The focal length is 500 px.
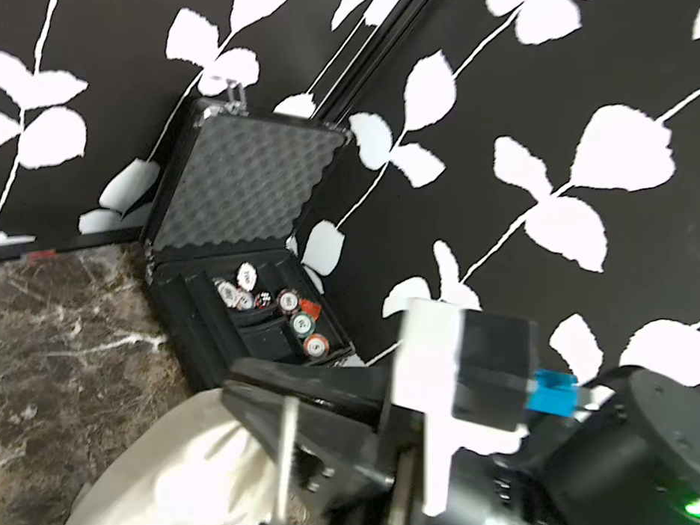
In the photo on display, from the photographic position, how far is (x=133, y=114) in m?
0.549

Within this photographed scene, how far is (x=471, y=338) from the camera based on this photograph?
18.5cm

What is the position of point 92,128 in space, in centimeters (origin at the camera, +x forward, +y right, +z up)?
(52.2, -28.7, 13.9)

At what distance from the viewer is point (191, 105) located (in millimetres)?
552

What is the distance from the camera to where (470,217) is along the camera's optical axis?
30.23 inches

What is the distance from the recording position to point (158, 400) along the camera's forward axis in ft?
1.829

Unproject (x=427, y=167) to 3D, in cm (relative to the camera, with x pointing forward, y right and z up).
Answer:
(78.7, 11.0, 13.5)

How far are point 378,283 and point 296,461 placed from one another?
60.8 centimetres

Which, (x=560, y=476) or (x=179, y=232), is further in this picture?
(x=179, y=232)

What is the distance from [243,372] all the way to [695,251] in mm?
599

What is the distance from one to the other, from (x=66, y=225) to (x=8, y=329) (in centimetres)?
17.3

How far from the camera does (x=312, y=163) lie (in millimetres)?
779

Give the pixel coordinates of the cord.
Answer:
(286, 458)

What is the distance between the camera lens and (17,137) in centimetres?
46.3

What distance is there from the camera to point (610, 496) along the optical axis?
0.224 meters

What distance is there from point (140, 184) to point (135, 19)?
0.245 metres

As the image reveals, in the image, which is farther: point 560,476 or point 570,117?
point 570,117

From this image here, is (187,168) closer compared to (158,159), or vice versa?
(187,168)
